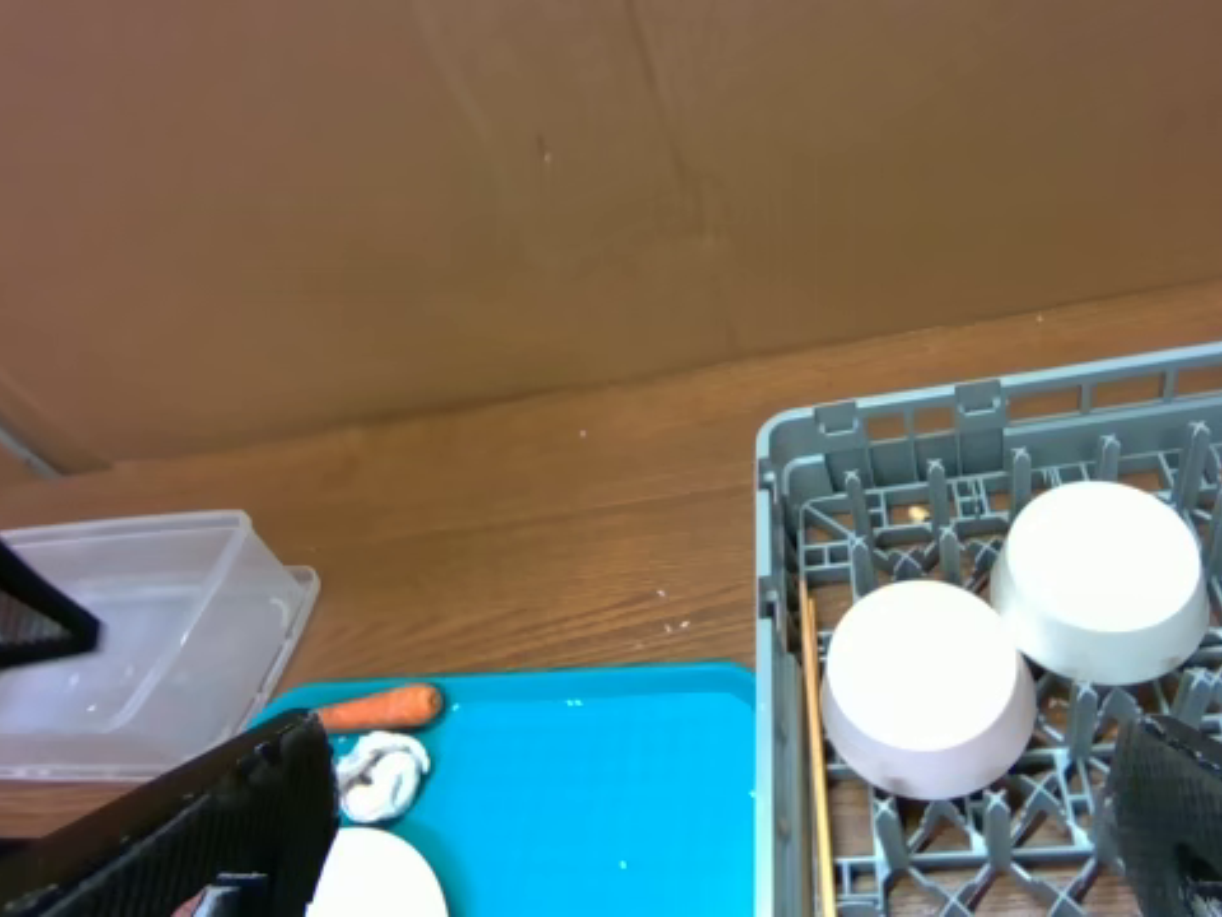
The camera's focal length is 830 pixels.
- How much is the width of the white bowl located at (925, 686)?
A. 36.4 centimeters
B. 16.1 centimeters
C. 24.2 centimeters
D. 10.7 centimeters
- D
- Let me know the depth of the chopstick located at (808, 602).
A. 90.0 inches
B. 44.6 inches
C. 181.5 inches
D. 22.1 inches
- D
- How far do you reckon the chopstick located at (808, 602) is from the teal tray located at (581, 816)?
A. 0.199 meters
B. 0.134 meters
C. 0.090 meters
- A
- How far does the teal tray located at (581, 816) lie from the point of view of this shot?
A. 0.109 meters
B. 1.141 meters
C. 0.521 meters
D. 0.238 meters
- C
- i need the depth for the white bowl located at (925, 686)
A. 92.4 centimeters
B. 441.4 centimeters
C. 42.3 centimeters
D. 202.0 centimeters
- C
